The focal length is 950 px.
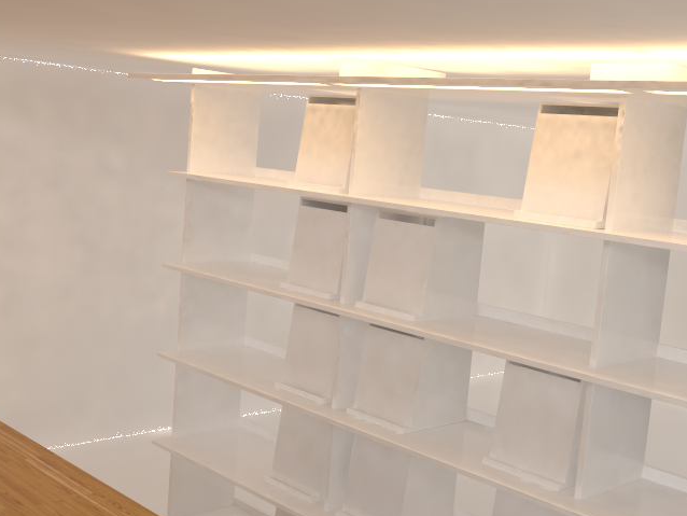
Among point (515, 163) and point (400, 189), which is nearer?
point (400, 189)

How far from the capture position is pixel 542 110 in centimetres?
242

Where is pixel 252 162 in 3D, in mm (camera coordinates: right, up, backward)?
(-343, 363, -3673)

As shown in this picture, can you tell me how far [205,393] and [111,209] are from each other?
4.81ft

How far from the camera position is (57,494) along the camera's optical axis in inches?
99.8

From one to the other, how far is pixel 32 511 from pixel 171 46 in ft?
4.64

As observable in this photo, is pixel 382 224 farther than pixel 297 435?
No

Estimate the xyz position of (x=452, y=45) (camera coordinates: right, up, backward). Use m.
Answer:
(0.26, 0.49, -2.22)

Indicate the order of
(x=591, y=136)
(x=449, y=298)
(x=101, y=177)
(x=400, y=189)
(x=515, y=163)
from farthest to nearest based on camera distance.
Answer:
1. (x=515, y=163)
2. (x=101, y=177)
3. (x=400, y=189)
4. (x=449, y=298)
5. (x=591, y=136)

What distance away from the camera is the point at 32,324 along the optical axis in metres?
4.59

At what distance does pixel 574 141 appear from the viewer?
232 centimetres

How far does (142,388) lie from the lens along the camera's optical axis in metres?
5.03

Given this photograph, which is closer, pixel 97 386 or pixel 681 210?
pixel 97 386

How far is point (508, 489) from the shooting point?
233cm

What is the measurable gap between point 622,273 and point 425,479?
95cm

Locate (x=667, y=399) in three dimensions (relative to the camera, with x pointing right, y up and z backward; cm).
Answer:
(70, -30, -201)

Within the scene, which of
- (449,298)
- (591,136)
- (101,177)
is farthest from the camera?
(101,177)

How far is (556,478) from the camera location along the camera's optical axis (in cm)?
236

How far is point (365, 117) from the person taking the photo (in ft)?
9.35

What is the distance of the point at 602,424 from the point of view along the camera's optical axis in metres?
2.29

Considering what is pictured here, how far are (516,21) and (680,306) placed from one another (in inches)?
205

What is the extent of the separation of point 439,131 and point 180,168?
197 centimetres

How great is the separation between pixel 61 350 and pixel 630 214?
3.24m
